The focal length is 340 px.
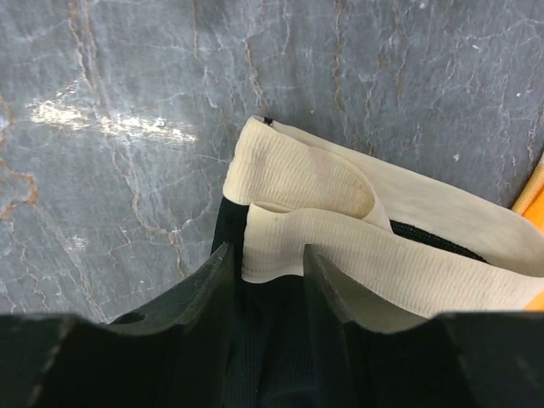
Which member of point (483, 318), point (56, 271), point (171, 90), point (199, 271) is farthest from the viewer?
point (56, 271)

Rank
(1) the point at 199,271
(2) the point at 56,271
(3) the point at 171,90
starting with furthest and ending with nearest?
(2) the point at 56,271 → (3) the point at 171,90 → (1) the point at 199,271

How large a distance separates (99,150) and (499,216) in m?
0.169

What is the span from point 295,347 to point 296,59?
0.413ft

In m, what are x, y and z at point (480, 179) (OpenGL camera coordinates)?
(0.095, 0.011, -0.155)

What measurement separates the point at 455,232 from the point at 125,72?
0.153 meters

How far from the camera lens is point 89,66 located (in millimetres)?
127

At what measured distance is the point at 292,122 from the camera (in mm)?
140

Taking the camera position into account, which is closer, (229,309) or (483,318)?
(483,318)

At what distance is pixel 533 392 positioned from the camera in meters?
0.030

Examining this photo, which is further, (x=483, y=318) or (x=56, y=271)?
(x=56, y=271)

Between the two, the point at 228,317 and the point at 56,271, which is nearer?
the point at 228,317

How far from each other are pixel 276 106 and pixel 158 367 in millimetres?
108

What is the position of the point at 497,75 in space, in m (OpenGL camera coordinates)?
(0.091, 0.052, -0.137)

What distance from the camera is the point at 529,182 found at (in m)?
0.153

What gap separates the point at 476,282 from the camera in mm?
131

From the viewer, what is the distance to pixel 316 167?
0.135 meters

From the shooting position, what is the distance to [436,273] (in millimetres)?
132

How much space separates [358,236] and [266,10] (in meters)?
0.091

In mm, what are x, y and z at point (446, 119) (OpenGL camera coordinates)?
(73, 35, -143)

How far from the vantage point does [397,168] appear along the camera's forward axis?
14.4cm

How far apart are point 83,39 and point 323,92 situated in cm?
9.1

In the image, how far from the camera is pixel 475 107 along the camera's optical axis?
0.142 meters
